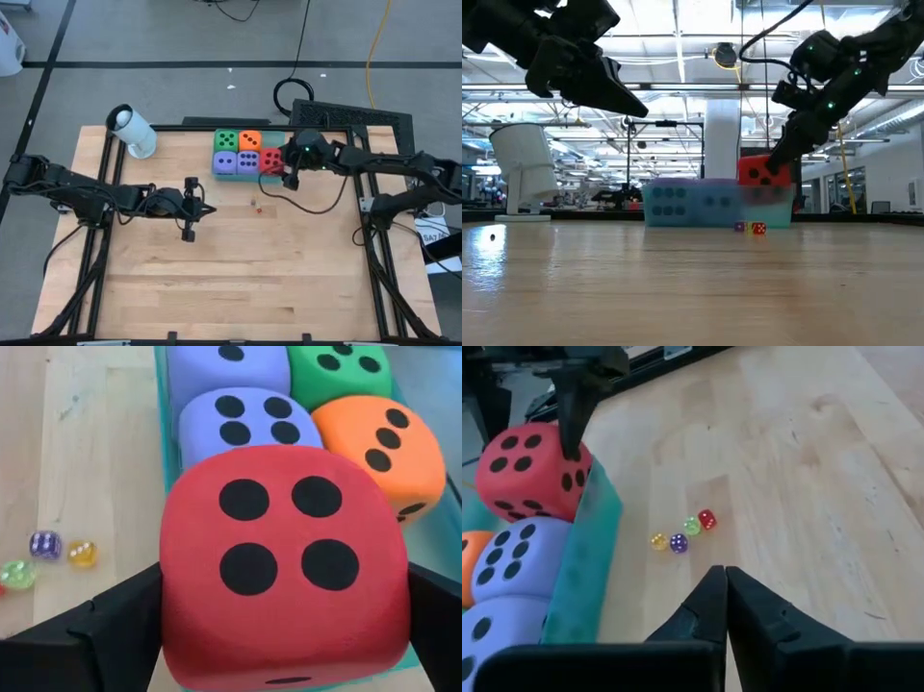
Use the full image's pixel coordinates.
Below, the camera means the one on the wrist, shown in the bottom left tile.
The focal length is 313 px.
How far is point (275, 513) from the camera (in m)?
0.09
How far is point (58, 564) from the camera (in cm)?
19.5
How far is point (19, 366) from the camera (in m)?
0.25
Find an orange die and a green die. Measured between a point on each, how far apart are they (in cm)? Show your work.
Orange die: pixel (384, 437), depth ≈ 18.8 cm
Green die: pixel (336, 369), depth ≈ 20.5 cm
Offset across the image ≈ 5.6 cm
Depth offset = 20.5 - 18.8 = 1.7 cm
Total distance = sqrt(offset across the image^2 + depth offset^2) = sqrt(5.6^2 + 1.7^2) = 5.9 cm
